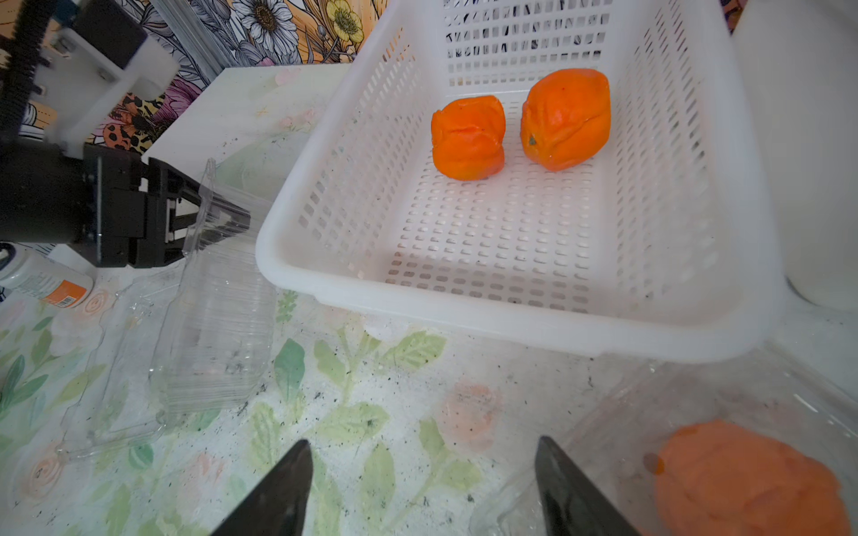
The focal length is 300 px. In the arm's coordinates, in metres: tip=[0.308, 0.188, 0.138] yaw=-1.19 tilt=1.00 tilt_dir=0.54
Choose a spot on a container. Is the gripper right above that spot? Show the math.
Container: at (621, 253)
Going straight down, the gripper lands at: (468, 456)
Error right in the picture ~ 0.130 m
Error up in the picture ~ 0.132 m
Picture right, in the arm's axes = (cos(yaw), sin(yaw)) = (cos(-1.19), sin(-1.19)) = (0.372, -0.928)
Picture up, in the arm's axes = (-sin(yaw), cos(yaw)) = (0.928, 0.372)
Move = error right * picture right + error up * picture up = 0.130 * (0.372, -0.928) + 0.132 * (0.928, 0.372) = (0.171, -0.072) m
Target = tip + move = (0.308, 0.188) + (0.171, -0.072) = (0.479, 0.116) m
Length of the move = sqrt(0.171**2 + (-0.072)**2) = 0.186 m
Lined up (within 0.02 m)? 0.186 >= 0.02, so no
